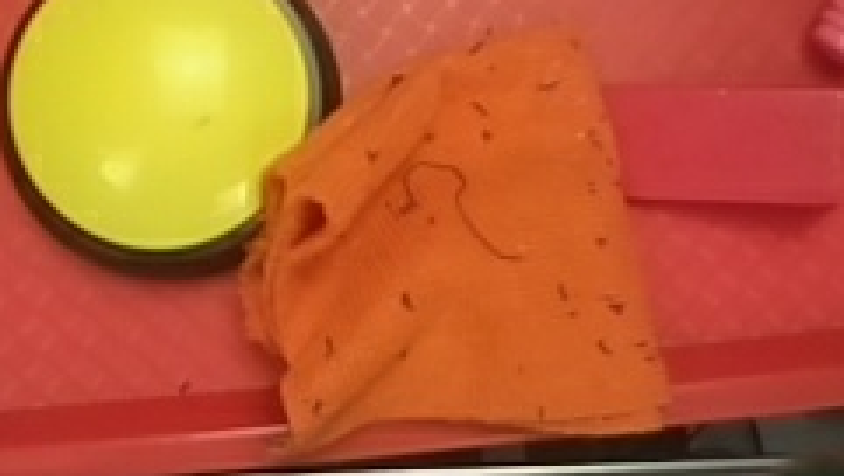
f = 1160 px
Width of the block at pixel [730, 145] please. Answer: Around 0.029 m.
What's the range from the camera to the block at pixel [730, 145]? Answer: Around 0.289 m.
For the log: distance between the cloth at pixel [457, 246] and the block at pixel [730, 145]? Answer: Around 0.078 m.
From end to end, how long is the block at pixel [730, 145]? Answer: Around 0.054 m.
